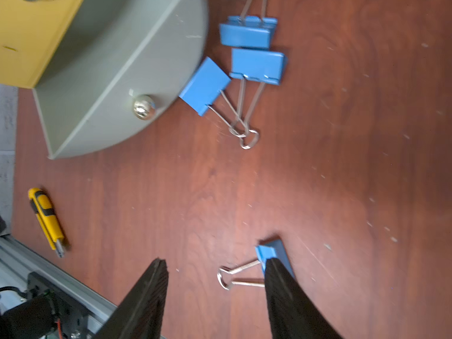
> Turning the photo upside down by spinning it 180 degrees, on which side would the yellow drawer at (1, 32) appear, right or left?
Right.
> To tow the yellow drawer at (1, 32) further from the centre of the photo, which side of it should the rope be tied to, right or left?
Left.
